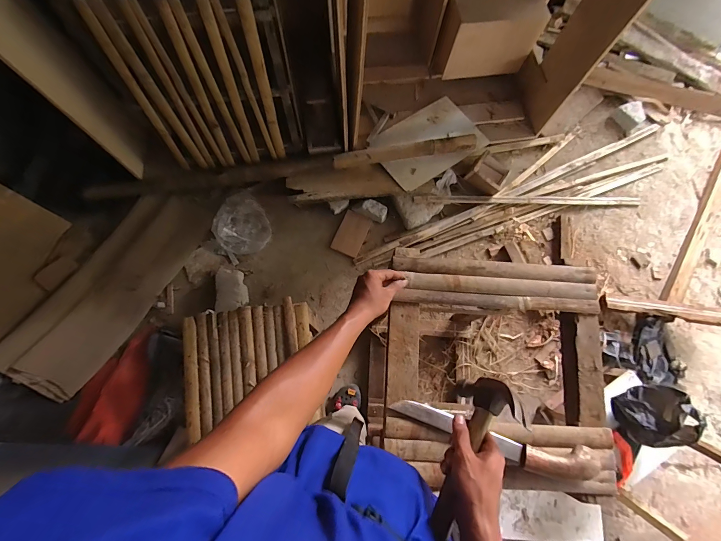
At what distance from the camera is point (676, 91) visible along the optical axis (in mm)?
1707

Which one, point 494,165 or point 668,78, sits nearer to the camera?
point 494,165

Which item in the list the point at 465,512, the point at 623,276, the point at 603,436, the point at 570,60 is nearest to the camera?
the point at 465,512

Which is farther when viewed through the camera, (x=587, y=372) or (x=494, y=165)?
(x=494, y=165)

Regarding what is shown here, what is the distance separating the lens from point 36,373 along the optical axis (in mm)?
1244

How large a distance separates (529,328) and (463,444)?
113.1cm

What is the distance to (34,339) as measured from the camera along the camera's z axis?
125.1 cm

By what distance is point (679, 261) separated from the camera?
149.1cm

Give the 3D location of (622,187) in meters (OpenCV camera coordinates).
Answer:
(1.250, -0.395, 1.588)

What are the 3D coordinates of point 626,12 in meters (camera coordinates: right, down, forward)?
(0.887, -0.860, 1.111)

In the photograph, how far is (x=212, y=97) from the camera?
1.138 metres

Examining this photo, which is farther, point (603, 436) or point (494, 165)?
point (494, 165)

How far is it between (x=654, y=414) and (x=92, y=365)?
6.535 feet

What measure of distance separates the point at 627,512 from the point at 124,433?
191.4cm

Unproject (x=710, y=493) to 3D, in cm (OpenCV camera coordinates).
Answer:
(135.0, 86.1, 128.3)

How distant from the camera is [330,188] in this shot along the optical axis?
57.62 inches

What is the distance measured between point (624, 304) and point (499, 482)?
1.366 meters

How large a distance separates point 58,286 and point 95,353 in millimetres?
323

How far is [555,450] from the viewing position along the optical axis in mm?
584

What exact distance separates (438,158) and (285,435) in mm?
1382

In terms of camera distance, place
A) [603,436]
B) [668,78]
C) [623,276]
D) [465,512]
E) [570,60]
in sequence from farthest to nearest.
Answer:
1. [668,78]
2. [623,276]
3. [570,60]
4. [603,436]
5. [465,512]

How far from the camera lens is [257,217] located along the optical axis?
1.483 m

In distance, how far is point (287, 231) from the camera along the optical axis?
1581mm
